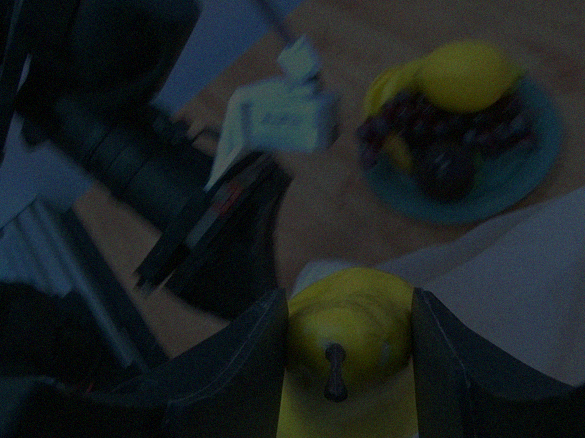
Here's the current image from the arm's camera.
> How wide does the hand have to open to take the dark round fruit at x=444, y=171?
about 6.1 centimetres
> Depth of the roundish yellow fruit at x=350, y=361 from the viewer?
about 12.5 centimetres
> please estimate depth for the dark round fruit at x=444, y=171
about 43.7 centimetres
